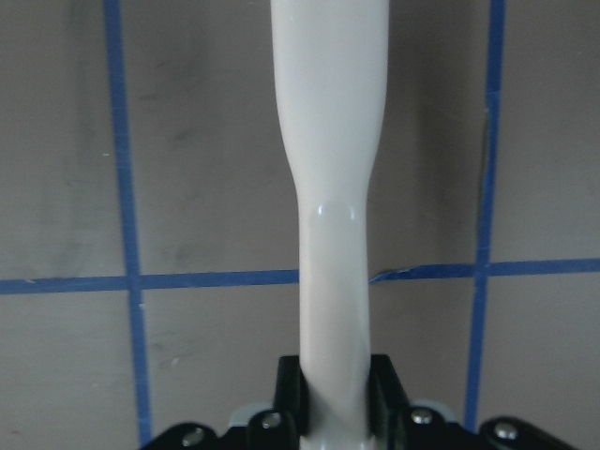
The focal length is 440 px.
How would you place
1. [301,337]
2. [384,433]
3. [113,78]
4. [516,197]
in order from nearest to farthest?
[384,433] → [301,337] → [113,78] → [516,197]

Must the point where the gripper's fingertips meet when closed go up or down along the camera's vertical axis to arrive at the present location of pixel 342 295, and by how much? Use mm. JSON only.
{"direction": "up", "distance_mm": 34}

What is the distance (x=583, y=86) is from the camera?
27.6 cm

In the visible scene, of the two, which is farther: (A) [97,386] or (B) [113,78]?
(A) [97,386]

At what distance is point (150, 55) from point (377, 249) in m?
0.19

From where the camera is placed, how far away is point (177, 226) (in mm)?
284

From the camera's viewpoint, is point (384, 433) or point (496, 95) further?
point (496, 95)

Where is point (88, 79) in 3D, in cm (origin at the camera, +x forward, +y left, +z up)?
(26.5, 13.0, 9.0)

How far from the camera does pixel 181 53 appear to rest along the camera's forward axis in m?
0.26

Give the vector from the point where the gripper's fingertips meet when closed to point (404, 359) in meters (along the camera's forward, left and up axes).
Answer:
(0.148, -0.061, -0.037)

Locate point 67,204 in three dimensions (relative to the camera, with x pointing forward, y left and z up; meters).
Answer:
(0.279, 0.150, 0.014)

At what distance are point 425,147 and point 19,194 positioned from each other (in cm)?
26.1

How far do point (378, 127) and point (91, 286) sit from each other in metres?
0.23

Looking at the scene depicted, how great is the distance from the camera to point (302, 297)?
0.501 feet

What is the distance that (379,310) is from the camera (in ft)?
0.99

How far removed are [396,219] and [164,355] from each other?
184 mm

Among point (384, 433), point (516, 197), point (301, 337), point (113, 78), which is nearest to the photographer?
point (384, 433)

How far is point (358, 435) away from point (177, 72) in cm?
22.5

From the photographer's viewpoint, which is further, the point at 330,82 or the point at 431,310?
the point at 431,310

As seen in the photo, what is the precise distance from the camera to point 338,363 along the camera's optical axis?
5.74 inches

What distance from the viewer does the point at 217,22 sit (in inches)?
10.30

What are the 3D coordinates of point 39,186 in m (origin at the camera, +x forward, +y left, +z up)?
(0.276, 0.166, 0.026)

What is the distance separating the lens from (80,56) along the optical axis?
0.26 metres

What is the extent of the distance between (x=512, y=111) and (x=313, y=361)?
0.22 metres

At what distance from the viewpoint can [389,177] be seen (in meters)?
0.28

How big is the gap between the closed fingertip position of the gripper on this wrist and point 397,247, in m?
0.15

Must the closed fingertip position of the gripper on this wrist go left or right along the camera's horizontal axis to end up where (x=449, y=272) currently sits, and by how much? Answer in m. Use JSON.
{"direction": "right", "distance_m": 0.089}
